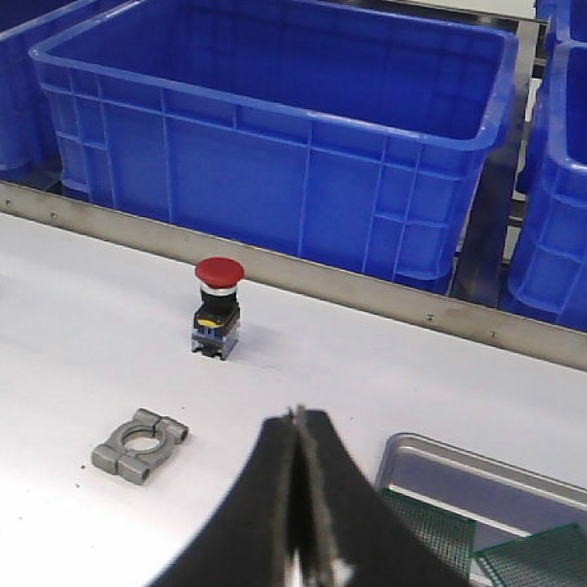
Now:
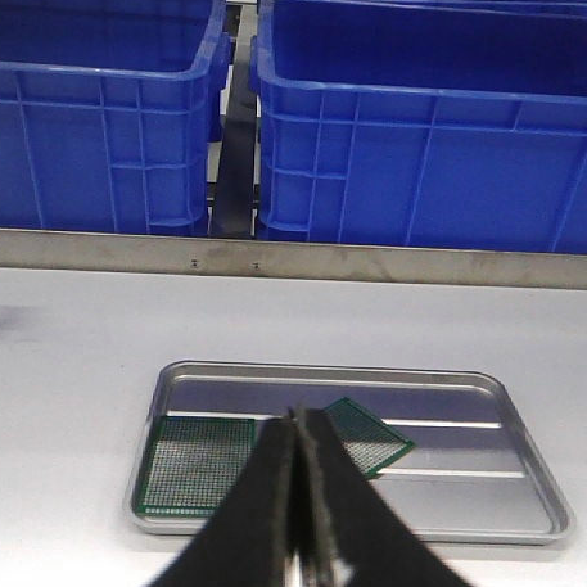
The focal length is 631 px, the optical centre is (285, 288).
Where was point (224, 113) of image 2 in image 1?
hidden
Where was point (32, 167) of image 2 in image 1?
[303, 203]
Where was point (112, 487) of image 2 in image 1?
hidden
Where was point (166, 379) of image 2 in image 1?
[392, 448]
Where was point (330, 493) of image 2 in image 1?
on the gripper
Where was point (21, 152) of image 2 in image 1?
[297, 188]
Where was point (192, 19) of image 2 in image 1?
[476, 58]
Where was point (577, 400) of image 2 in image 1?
out of view
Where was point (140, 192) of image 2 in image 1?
[395, 241]
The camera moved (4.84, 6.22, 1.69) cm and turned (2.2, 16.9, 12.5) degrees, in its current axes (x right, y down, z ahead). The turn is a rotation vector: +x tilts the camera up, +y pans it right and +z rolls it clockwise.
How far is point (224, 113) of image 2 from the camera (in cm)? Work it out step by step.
Same point in image 1: hidden, so can't triangulate
Depth: about 83.7 cm
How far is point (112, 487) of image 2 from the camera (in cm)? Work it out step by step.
Same point in image 1: hidden, so can't triangulate
Depth: about 34.9 cm
